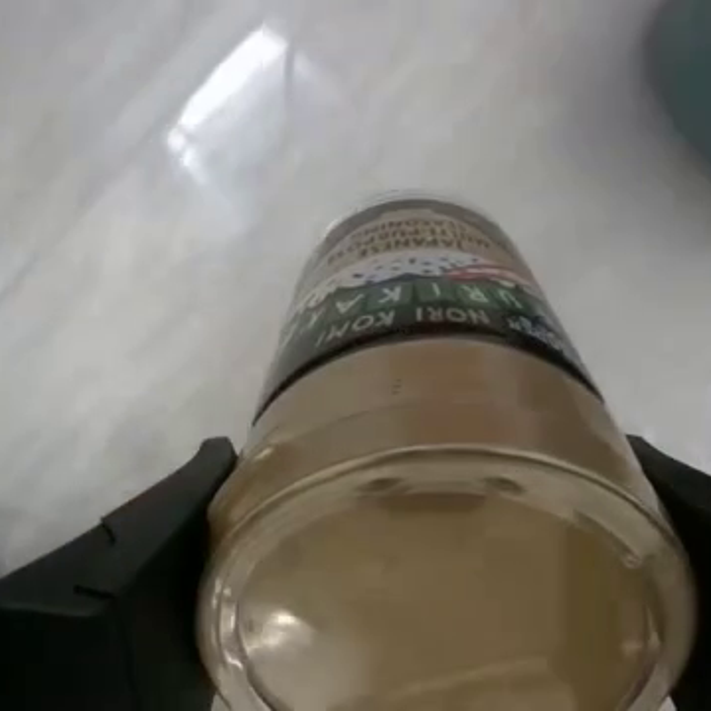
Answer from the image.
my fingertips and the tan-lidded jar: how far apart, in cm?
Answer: 3.9 centimeters
